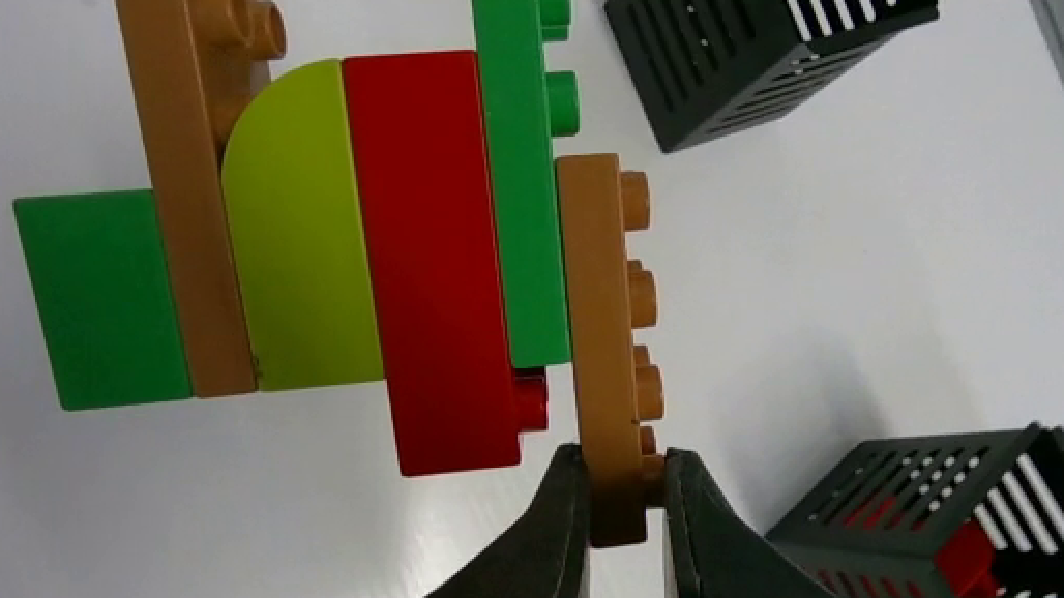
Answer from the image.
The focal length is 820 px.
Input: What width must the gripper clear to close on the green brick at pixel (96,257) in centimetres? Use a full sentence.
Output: A gripper closing on the green brick at pixel (96,257) needs an opening of about 1.9 centimetres.
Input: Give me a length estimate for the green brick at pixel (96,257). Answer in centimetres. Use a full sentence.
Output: Along its longest axis, the green brick at pixel (96,257) measures 3.1 centimetres.
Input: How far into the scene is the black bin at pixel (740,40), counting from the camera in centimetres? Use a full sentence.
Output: The black bin at pixel (740,40) appears at a camera distance of 29.9 centimetres.
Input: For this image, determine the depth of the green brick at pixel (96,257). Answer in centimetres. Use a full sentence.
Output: The z-distance from the camera to the green brick at pixel (96,257) is 11.6 centimetres.
